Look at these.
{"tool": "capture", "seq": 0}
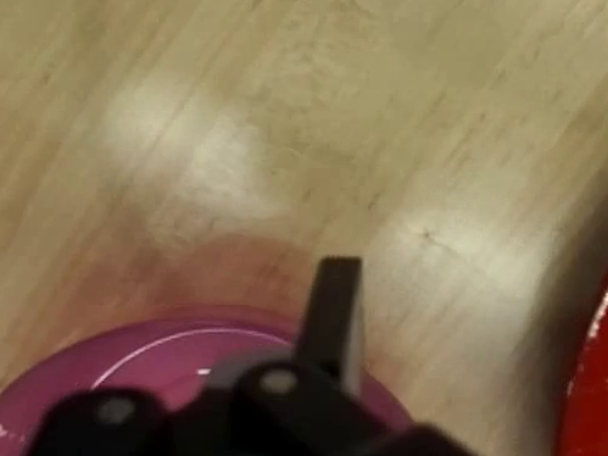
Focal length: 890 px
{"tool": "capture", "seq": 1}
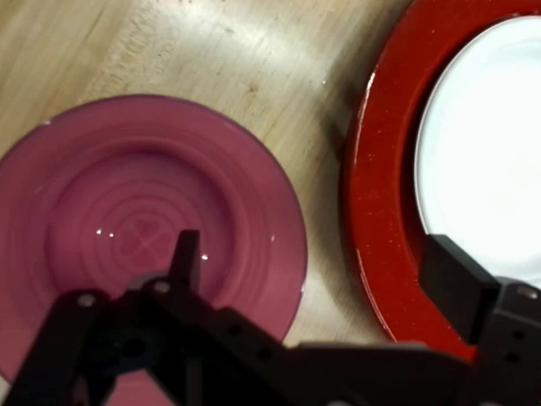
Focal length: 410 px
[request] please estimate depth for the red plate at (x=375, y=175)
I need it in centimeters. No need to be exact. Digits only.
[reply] 20
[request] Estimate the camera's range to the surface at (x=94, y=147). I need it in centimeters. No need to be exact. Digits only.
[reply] 16
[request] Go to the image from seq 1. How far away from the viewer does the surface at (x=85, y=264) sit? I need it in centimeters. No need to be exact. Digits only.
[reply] 18
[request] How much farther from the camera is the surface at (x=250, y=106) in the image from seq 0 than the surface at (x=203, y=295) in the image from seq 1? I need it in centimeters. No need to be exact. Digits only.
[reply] 5
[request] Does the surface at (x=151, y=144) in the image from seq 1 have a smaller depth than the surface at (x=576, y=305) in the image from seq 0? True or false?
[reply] true
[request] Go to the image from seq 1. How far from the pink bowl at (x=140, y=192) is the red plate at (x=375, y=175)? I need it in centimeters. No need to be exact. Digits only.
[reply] 11
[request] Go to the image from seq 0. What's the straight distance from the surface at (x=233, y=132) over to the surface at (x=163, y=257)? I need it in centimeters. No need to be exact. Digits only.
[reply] 4
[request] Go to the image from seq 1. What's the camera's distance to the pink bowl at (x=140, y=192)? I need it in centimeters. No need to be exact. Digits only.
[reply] 18
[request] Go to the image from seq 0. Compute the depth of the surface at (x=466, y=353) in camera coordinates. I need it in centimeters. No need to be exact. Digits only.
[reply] 25
